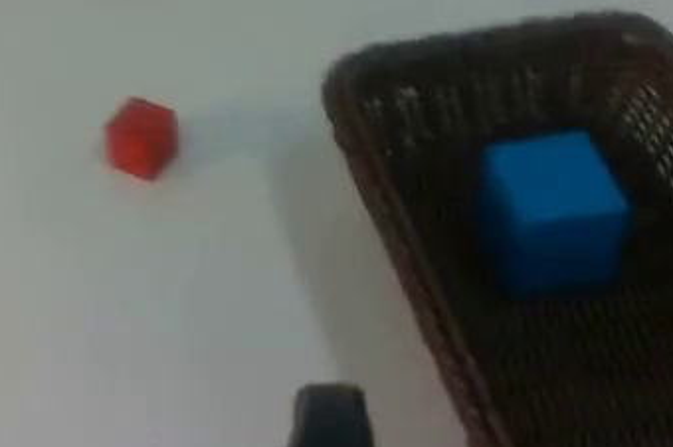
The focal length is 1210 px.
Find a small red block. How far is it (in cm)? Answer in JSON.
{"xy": [143, 135], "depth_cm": 63.2}
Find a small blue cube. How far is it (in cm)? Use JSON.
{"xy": [551, 200], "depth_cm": 53.8}
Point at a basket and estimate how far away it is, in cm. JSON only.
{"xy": [670, 422], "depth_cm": 51.7}
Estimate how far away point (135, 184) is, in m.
0.647
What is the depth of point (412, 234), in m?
0.519
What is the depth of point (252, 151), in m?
0.666
